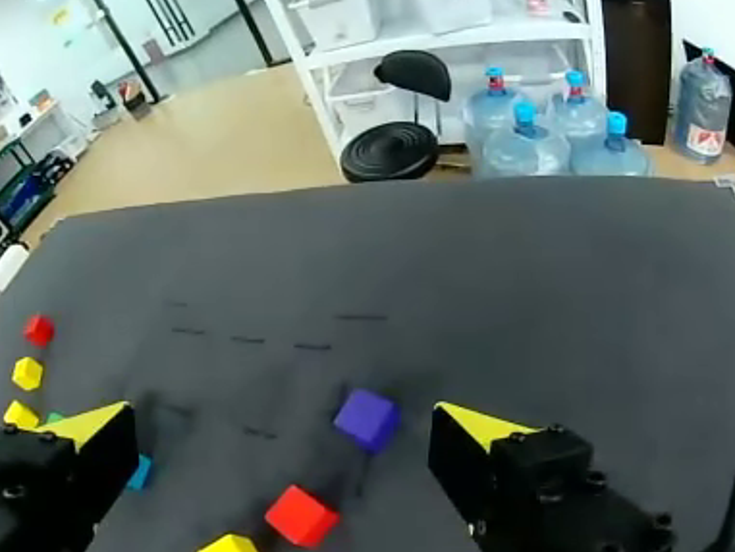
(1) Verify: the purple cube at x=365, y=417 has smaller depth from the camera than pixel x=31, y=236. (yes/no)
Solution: Yes.
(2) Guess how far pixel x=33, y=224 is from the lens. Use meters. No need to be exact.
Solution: 2.81 m.
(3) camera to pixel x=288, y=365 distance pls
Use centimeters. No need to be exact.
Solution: 33 cm.
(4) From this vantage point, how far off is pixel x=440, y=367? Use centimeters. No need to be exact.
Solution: 30 cm.
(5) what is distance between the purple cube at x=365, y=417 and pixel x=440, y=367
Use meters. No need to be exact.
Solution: 0.08 m.
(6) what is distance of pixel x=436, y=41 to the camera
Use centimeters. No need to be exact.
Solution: 123 cm.
